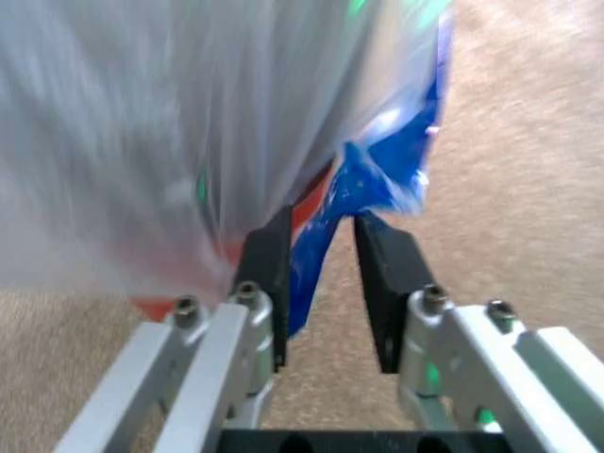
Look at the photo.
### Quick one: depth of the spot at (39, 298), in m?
Approximately 0.353 m

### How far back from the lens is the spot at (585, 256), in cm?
Approximately 28.1 cm

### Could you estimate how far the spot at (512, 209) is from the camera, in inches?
Approximately 12.5 in

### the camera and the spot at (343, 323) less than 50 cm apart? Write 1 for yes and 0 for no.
1

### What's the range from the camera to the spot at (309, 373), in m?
Approximately 0.276 m

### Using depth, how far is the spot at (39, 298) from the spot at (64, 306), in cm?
Approximately 3.7 cm

